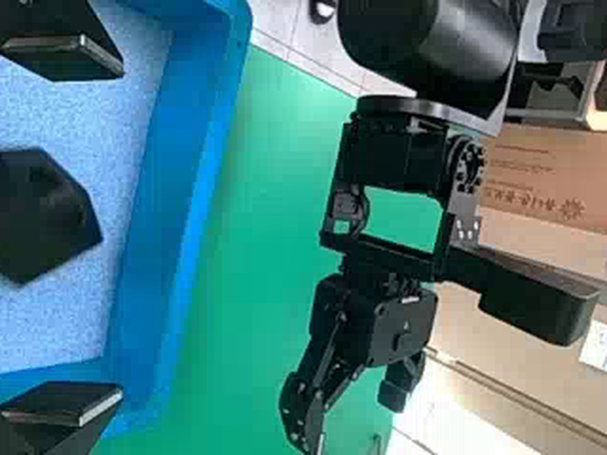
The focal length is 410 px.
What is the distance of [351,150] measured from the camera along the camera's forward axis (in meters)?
0.290

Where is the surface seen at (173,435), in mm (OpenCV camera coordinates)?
(-168, 269, 533)

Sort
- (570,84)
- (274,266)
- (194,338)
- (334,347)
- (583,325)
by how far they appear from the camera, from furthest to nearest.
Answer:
(570,84)
(274,266)
(194,338)
(334,347)
(583,325)

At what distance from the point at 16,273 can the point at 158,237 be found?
0.106 m

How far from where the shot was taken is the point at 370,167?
278mm

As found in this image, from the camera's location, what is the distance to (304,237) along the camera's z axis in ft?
2.018

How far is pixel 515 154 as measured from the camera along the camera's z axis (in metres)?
2.472

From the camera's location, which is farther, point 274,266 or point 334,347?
point 274,266

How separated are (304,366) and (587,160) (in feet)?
8.330

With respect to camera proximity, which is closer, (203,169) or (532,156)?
(203,169)

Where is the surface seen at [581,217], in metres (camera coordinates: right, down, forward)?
(1.519, -0.058, 2.154)

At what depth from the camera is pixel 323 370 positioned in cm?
25.5

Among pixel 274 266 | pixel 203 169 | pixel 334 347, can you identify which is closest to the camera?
pixel 334 347

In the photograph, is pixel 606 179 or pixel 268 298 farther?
pixel 606 179

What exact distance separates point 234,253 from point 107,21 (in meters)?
0.285

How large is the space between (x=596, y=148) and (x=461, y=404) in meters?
1.602

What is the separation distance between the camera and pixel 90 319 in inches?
15.95

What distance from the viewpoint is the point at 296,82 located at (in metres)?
0.532

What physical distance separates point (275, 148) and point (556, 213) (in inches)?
88.79

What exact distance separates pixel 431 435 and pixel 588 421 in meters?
0.807

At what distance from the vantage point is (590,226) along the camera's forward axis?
211.7 centimetres

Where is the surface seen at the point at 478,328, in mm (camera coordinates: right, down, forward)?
(983, 568, 2237)

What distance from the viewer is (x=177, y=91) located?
0.369 meters
